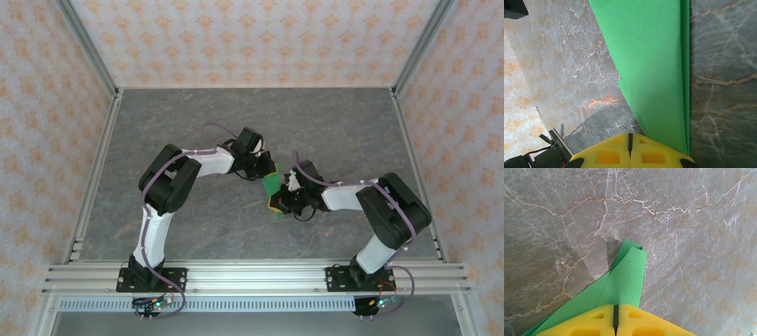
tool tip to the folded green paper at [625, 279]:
1.7 cm
